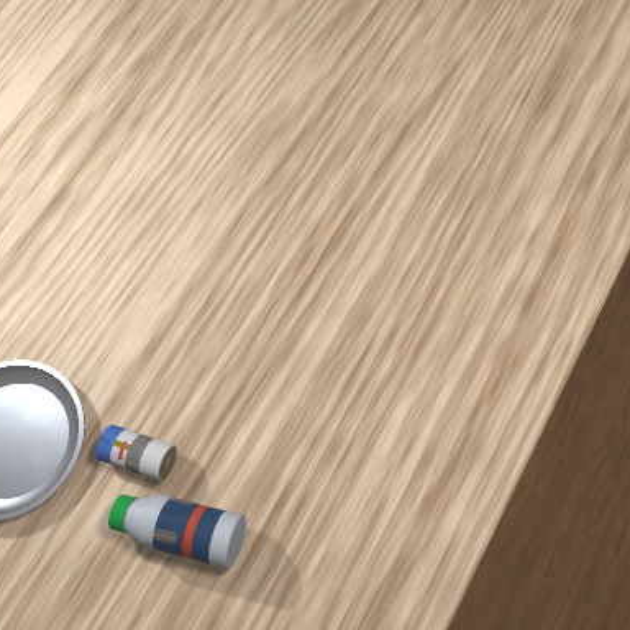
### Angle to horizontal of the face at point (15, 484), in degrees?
0 degrees

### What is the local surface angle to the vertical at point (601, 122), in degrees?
90 degrees

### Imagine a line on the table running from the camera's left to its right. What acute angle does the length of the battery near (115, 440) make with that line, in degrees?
20 degrees

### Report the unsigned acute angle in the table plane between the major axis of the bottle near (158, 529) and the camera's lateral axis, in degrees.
15 degrees

